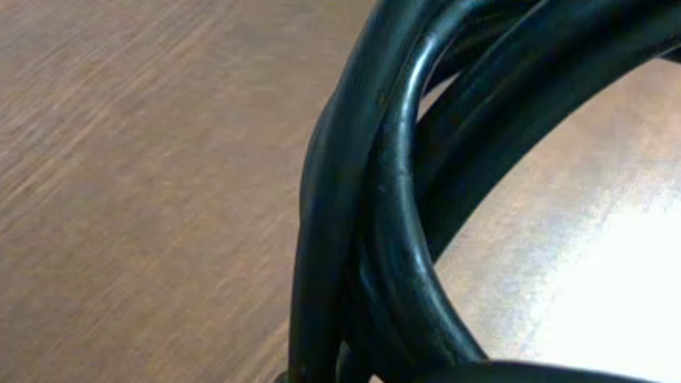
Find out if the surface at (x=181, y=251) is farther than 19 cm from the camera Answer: yes
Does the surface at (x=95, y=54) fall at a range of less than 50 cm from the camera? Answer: yes
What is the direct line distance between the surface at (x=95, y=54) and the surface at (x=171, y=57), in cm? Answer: Straight line: 4.1 cm.
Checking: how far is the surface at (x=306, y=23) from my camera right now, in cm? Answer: 37.5 cm or so.
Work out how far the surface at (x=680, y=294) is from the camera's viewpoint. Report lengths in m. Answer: 0.337 m.
